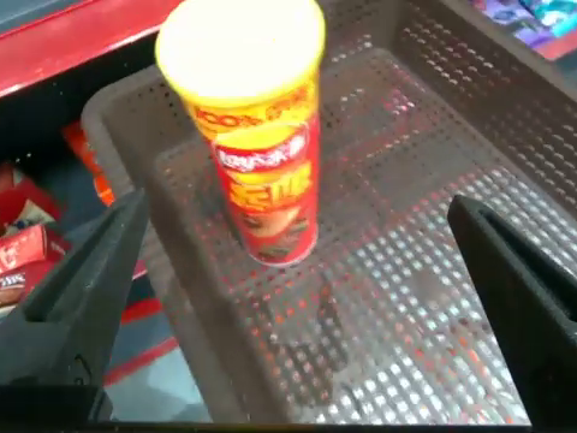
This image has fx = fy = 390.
How far from the camera would you say point (9, 249) is, in centimetres?
Answer: 51.7
depth check: point (15, 261) vs point (6, 78), which is farther
Answer: point (15, 261)
In this picture, how far from the camera is point (97, 130), in centimetres?
Answer: 31.2
Point (3, 259) further away than point (561, 254)?
Answer: Yes.
distance from camera to point (457, 267), in centimetres?
Answer: 33.9
Distance, point (97, 130) to point (15, 261), in centimetres?
Answer: 31.7
How far are point (9, 249) and point (3, 259) from each other, in centimetres?
Answer: 1.4
